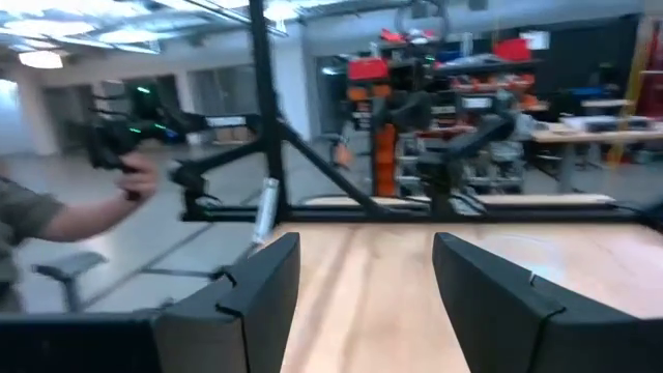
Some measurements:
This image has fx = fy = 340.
camera-nearest of the spot at (506, 179) and the spot at (250, 290) ... the spot at (250, 290)
range to the spot at (30, 97) ... 4.60 m
depth to the spot at (6, 89) ... 4.42 m
depth at the spot at (244, 217) ... 0.81 m
camera proximity the spot at (148, 223) vs the spot at (99, 50) ... the spot at (148, 223)
straight-line distance the spot at (6, 89) to the spot at (506, 179) ... 6.05 m
